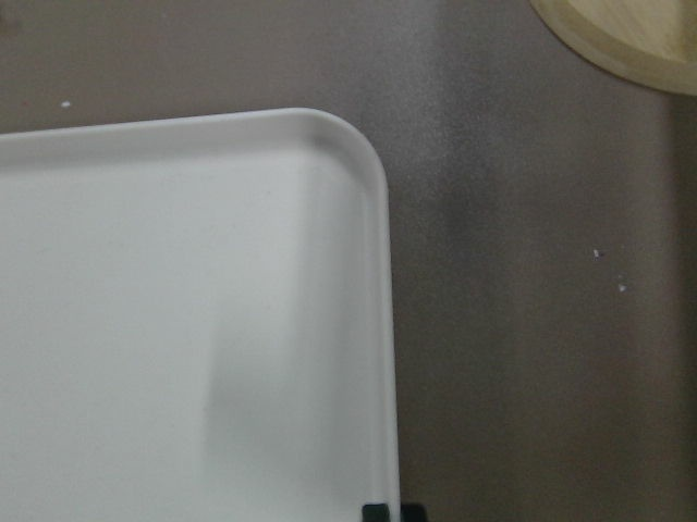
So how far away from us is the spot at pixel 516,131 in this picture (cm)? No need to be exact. 20 cm.
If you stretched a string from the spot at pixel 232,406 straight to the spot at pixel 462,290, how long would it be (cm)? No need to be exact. 10 cm.
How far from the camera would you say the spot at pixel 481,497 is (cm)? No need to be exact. 17 cm.
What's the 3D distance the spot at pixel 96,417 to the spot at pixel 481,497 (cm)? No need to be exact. 14 cm.
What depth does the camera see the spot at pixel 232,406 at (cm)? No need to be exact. 19 cm.
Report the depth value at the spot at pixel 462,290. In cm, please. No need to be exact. 19 cm.
